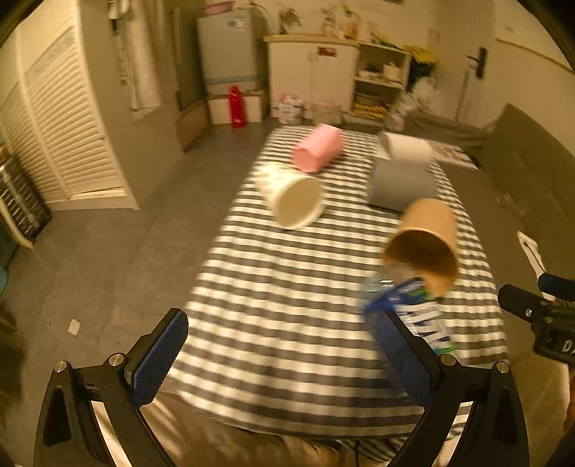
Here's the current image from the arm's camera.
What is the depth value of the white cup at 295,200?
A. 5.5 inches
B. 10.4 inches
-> B.
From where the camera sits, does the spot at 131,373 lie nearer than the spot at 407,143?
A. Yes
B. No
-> A.
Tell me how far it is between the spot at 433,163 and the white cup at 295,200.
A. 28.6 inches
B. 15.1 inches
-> B.
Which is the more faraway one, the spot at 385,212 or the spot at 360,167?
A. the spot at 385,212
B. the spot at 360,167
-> B.
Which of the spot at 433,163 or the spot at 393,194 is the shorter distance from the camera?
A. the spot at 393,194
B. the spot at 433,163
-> A.
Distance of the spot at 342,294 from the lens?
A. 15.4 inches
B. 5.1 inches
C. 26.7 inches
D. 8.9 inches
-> D.
